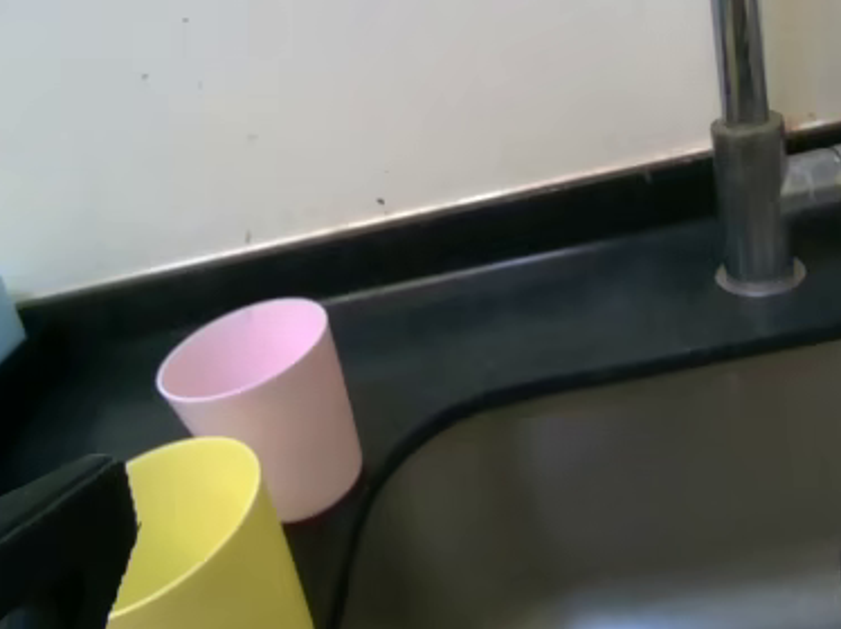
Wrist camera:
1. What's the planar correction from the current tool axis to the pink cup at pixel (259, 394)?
Left: 10.1 centimetres, then down: 12.4 centimetres.
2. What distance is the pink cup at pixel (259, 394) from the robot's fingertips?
About 23.8 centimetres.
